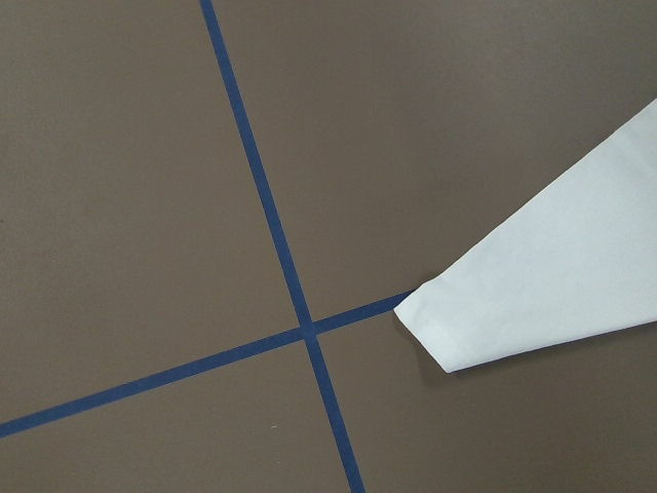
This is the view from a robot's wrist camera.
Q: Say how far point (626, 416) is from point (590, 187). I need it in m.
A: 0.177 meters
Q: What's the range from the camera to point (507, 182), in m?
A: 0.385 meters
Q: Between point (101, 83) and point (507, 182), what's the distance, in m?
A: 0.346 meters
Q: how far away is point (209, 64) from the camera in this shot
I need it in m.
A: 0.402 meters
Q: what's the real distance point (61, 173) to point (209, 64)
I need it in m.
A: 0.151 meters
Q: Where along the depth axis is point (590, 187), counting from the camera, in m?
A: 0.382 meters
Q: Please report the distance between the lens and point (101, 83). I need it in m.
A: 0.400 meters
